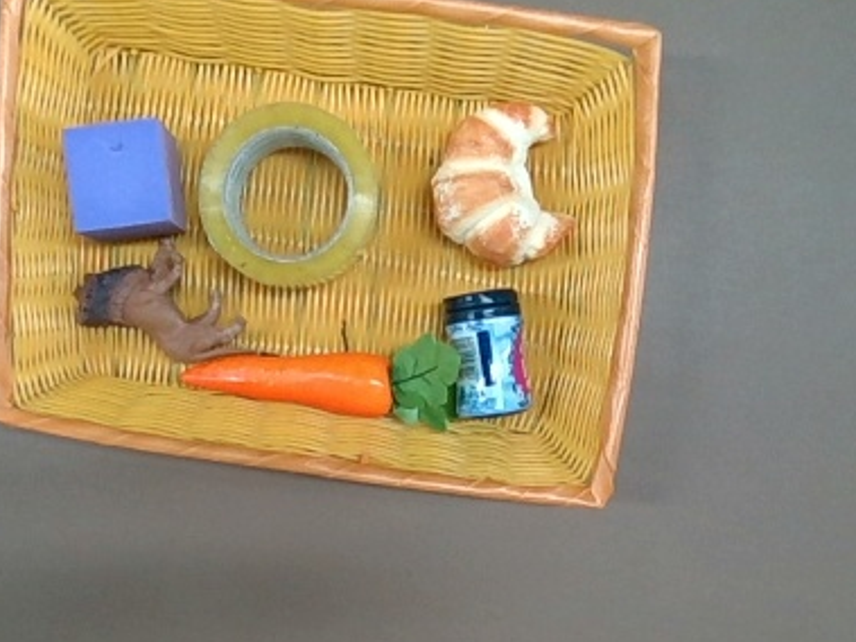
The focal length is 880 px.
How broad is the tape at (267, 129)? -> 112 millimetres.
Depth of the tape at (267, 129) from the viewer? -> 542 millimetres.
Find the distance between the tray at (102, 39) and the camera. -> 568 millimetres.
